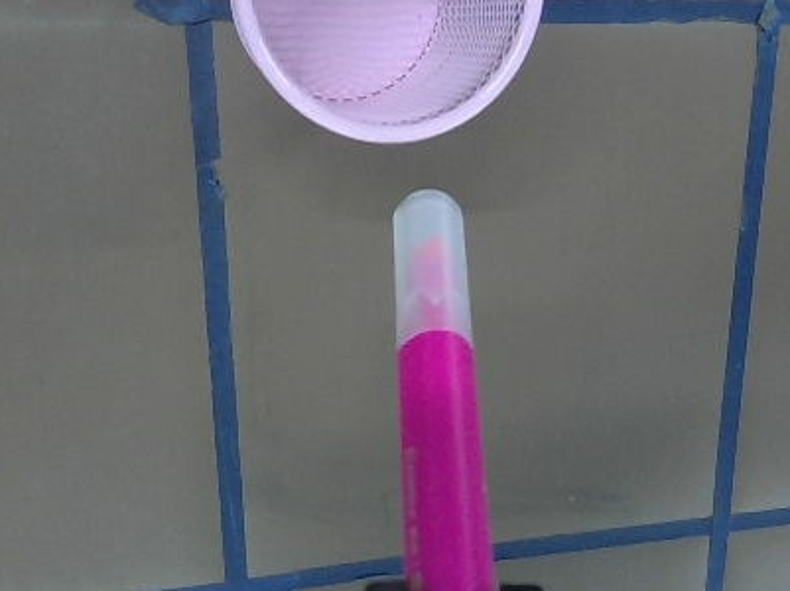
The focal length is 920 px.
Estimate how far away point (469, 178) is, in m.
0.381
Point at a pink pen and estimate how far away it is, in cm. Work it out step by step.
Location: (450, 572)
Opposite edges: (404, 491), (485, 484)
Size in pixels = √((485 - 404)² + (491 - 484)²) = 81 px
Physical size ≈ 1.5 cm
Depth = focal length · physical size / size in pixels = 920 · 1.5 / 81 = 17.0 cm
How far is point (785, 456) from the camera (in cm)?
45.5
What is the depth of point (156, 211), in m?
0.359
